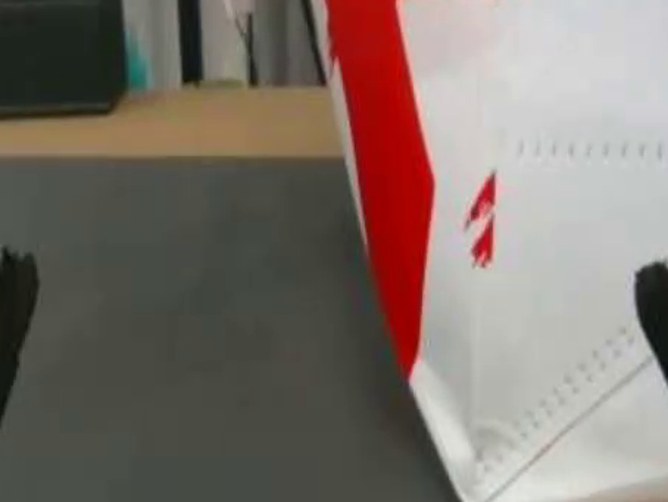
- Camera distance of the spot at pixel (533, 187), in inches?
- ~9.9 in
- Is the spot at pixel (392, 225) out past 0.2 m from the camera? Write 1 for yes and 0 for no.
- 1
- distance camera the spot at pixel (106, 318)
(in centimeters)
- ~41.8 cm
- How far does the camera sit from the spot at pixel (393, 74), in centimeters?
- ~25.7 cm
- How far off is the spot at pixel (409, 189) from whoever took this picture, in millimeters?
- ~263 mm
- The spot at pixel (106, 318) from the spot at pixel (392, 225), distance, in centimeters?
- ~21.8 cm
